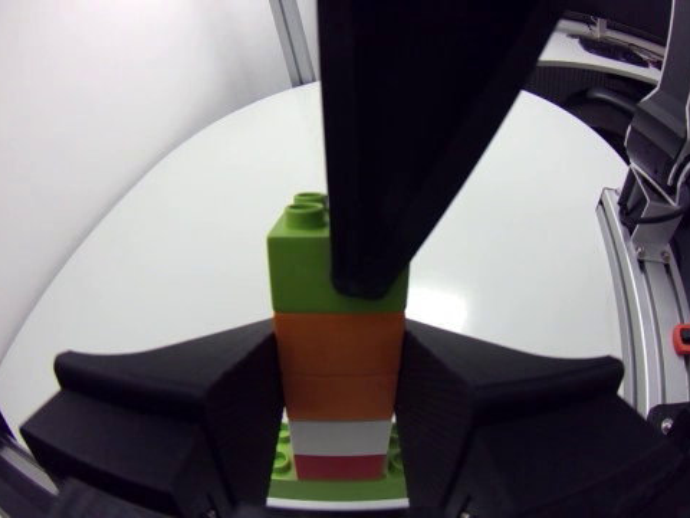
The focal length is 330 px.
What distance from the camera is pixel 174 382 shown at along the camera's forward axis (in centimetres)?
4.3

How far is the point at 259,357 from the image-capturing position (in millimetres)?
70

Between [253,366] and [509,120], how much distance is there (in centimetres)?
61.4

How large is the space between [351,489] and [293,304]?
0.09 meters

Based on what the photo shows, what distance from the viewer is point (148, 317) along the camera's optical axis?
355 millimetres

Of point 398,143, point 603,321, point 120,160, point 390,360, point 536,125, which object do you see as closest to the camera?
point 398,143

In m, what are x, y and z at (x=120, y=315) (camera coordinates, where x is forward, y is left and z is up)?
(0.364, 0.304, -0.083)

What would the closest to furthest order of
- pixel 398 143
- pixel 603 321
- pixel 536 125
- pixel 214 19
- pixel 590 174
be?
pixel 398 143 < pixel 603 321 < pixel 590 174 < pixel 536 125 < pixel 214 19

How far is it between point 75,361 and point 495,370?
0.238 feet

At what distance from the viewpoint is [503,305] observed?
0.29 metres

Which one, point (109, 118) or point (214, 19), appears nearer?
point (109, 118)

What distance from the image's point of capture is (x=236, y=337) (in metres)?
0.07

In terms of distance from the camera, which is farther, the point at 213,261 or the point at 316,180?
the point at 316,180

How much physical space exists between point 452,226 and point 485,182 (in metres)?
0.10

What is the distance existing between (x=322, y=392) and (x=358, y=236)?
55 mm

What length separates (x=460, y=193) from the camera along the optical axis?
0.40 metres

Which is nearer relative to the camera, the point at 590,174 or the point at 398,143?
the point at 398,143

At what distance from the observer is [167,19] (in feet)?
1.86

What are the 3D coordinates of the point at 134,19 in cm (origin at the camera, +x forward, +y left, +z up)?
(48.0, 48.8, 54.1)

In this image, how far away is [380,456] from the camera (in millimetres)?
105

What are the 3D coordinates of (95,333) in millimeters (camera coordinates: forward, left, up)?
(350, 345, -111)

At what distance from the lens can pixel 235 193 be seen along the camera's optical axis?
1.629 feet

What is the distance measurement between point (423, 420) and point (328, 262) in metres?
0.04
